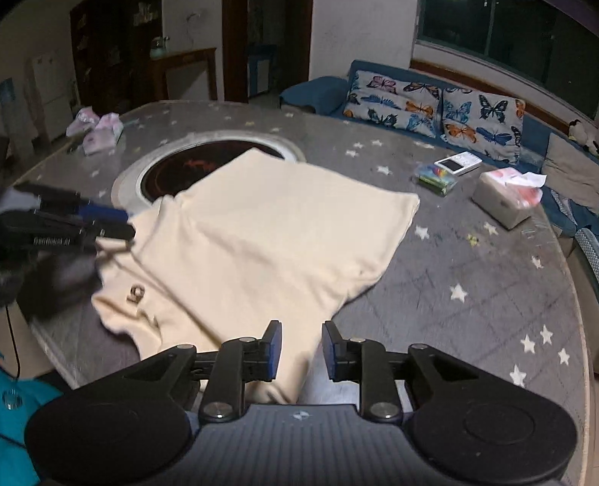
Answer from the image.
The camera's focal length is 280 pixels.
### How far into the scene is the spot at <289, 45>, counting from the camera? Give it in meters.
3.132

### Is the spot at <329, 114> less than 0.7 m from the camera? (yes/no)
No.

